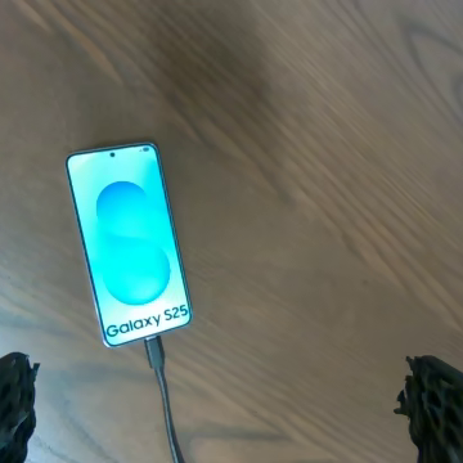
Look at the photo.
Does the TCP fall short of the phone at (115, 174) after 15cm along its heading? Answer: Yes.
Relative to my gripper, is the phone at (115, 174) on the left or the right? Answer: Left.
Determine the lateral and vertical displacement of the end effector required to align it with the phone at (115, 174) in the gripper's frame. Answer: Left 7.7cm / down 2.5cm.
